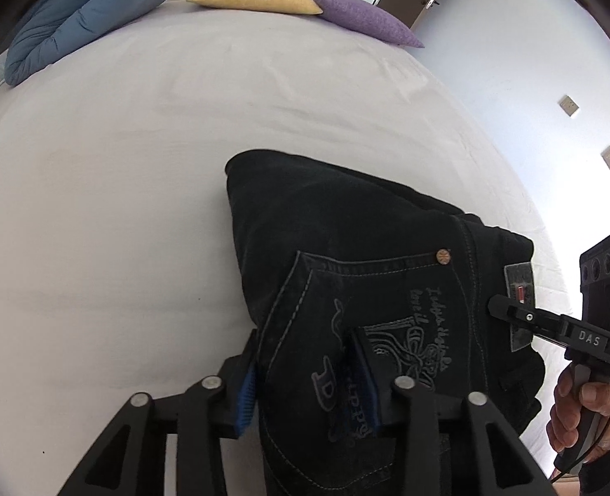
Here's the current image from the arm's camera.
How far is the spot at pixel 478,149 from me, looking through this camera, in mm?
365 mm
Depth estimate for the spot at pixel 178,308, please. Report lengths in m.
0.126 m
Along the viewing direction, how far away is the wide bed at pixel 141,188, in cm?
15.2 cm
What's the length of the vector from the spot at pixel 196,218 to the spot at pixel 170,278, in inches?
1.7 in
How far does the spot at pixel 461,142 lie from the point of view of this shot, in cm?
34.6 cm
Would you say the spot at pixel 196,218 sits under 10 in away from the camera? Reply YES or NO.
YES
